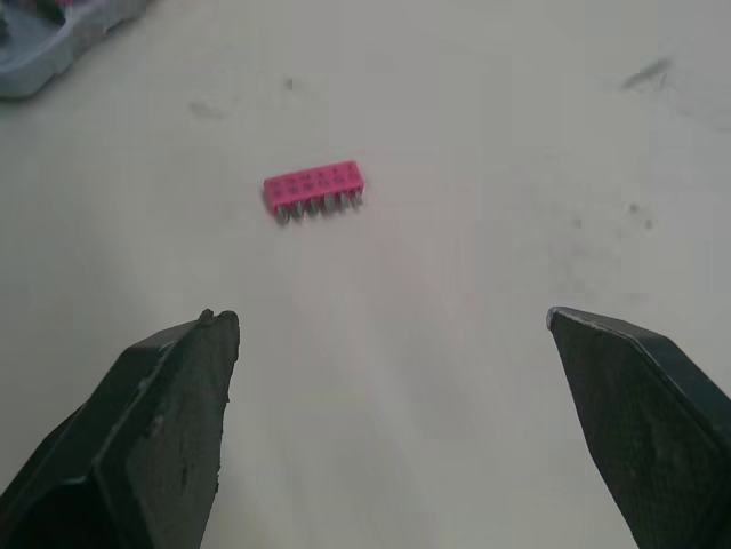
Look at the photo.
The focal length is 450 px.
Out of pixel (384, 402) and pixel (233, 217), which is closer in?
Pixel (384, 402)
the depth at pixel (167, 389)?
2.5 inches
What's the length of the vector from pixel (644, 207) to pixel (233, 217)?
9.0 inches
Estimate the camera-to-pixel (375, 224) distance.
8.8 inches
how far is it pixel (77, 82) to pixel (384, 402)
9.0 inches
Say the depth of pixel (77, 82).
9.3 inches
